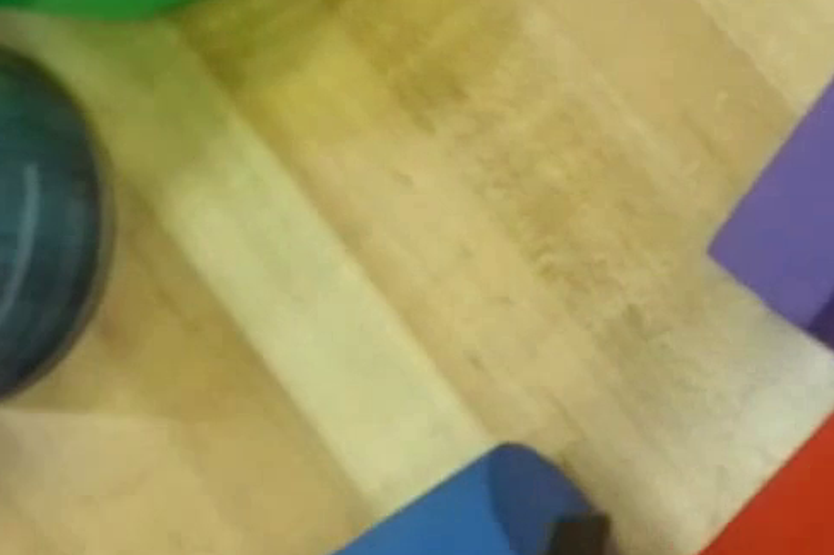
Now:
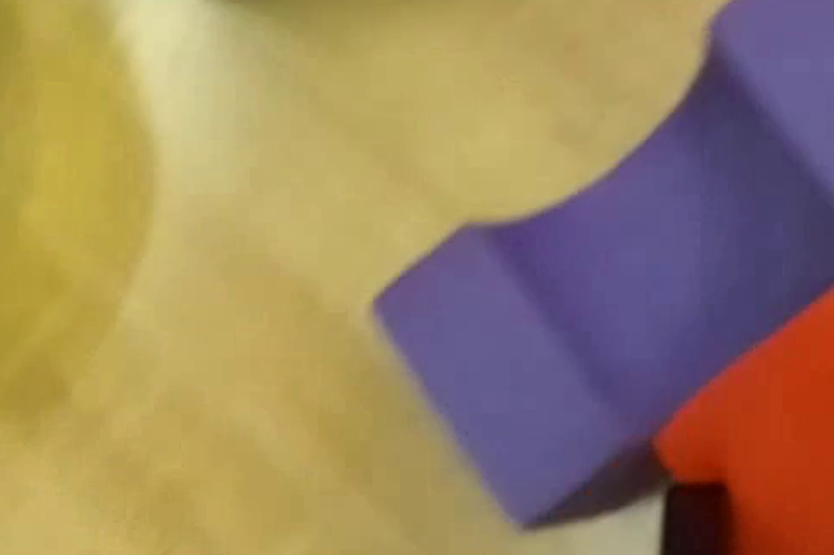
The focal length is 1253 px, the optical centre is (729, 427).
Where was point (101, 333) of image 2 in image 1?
[506, 39]
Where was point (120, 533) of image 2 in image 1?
[495, 227]
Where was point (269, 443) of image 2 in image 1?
[650, 161]
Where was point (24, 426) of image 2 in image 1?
[420, 116]
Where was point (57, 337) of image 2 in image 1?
[463, 37]
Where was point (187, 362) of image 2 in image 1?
[583, 77]
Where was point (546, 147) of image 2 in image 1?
out of view
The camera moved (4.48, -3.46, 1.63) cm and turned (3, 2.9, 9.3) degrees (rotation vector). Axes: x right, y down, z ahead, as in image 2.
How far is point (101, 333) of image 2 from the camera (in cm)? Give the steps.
Same point in image 1: (506, 39)
Lens distortion: small
With the camera's turn undone = (506, 39) rotated by (-3, -2.9, -9.3) degrees = (389, 151)
Shift in x = 389 − 101 = 288 px
Pixels from centre = 389 − 729 = -340 px
Depth = (focal length × move right − pixels from centre × move ahead) ÷ shift = (1253 × 4.48 − (-340) × 1.63) ÷ 288 = (5613.44 − (-554.2)) ÷ 288 = 6167.64 ÷ 288 = 21.4 cm
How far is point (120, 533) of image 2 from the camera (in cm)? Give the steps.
Same point in image 1: (495, 227)
Lens distortion: small
With the camera's turn undone = (495, 227) rotated by (-3, -2.9, -9.3) degrees = (406, 337)
Shift in x = 406 − 120 = 286 px
Pixels from centre = 406 − 729 = -323 px
Depth = (focal length × move right − pixels from centre × move ahead) ÷ shift = (1253 × 4.48 − (-323) × 1.63) ÷ 286 = (5613.44 − (-526.49)) ÷ 286 = 6139.93 ÷ 286 = 21.5 cm
